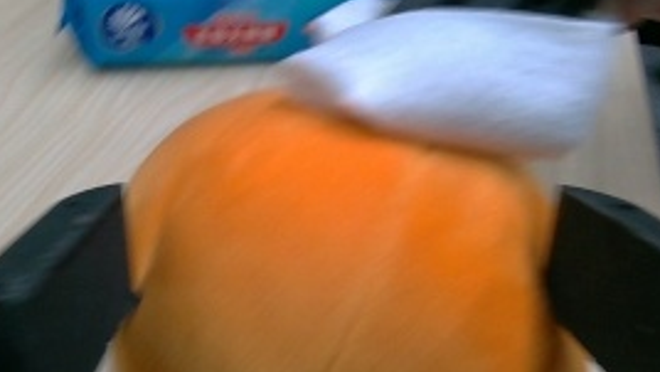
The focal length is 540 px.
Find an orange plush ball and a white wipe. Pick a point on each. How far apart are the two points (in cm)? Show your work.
Orange plush ball: pixel (343, 343), depth: about 9.3 cm
White wipe: pixel (481, 80), depth: about 10.1 cm
Difference across the image: about 5.5 cm
Depth difference = 10.1 - 9.3 = 0.8 cm
Total distance = sqrt(difference across the image^2 + depth difference^2) = sqrt(5.5^2 + 0.8^2) = 5.6 cm
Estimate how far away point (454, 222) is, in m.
0.100
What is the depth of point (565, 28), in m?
0.101
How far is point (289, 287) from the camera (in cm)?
9.8
